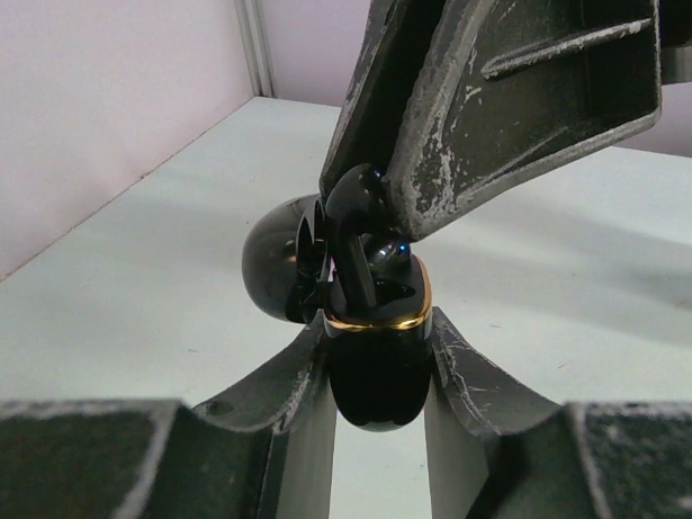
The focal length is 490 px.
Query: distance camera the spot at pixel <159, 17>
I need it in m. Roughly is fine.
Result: 0.63m.
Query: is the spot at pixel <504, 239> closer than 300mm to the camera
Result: No.
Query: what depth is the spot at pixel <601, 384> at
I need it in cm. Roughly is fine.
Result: 36cm.
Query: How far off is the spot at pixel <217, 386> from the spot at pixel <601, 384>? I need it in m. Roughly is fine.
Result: 0.30m.
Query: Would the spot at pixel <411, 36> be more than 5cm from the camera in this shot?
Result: Yes.
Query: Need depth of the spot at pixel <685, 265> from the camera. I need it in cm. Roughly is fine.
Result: 44cm.
